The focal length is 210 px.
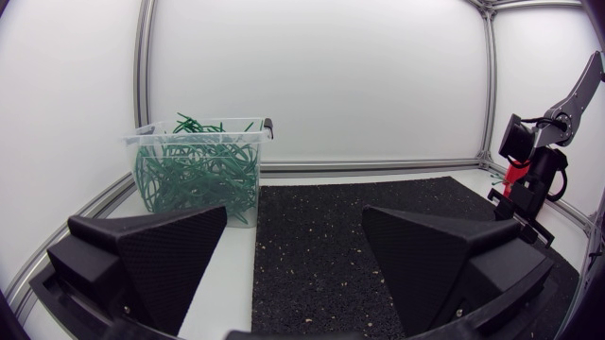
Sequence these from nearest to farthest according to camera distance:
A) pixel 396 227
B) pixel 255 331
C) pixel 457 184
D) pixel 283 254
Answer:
pixel 396 227 < pixel 255 331 < pixel 283 254 < pixel 457 184

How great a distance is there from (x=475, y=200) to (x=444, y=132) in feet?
1.15

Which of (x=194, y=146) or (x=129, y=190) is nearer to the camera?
(x=194, y=146)

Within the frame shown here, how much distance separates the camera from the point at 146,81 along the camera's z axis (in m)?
0.49

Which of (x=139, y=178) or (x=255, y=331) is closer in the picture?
(x=255, y=331)

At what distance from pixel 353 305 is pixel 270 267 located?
4.70 inches

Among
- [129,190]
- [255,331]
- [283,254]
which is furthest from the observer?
[129,190]

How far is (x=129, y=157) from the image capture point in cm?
30.1

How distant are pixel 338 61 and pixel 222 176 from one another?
0.46 m

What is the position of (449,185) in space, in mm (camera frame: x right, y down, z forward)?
(462, 94, 510)

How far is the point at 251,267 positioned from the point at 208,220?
22.5cm

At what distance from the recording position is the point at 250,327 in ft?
0.54

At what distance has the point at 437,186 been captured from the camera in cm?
50.6

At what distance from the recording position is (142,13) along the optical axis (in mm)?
415

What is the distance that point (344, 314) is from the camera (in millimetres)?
184

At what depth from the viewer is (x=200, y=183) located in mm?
328

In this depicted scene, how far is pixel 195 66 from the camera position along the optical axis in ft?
1.75

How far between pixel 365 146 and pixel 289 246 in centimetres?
45.3

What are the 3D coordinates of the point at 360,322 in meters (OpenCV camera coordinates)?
(0.072, 0.182, 0.170)

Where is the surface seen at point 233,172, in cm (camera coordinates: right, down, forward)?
(-9.4, 2.9, 32.4)

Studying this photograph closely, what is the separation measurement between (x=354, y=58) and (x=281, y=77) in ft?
0.75

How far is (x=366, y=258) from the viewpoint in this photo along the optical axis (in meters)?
0.28

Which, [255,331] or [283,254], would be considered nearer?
[255,331]
